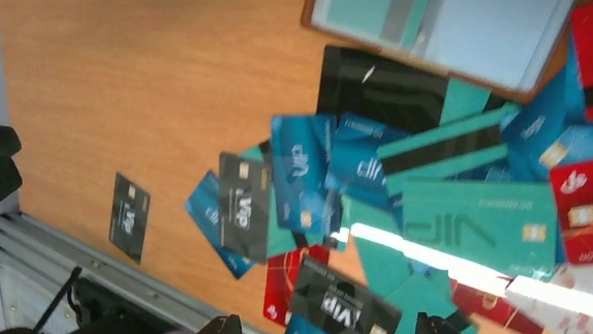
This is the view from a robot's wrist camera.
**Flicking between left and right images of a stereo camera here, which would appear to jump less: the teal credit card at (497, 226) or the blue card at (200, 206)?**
the blue card

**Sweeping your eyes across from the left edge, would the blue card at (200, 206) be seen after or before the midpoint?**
before

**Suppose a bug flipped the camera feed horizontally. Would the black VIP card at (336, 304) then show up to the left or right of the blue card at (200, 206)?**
left

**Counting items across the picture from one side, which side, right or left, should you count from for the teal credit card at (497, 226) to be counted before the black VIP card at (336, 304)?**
right

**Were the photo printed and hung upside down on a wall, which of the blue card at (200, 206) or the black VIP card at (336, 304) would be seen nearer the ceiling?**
the black VIP card

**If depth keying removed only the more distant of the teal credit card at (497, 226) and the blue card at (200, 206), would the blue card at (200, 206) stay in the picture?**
no

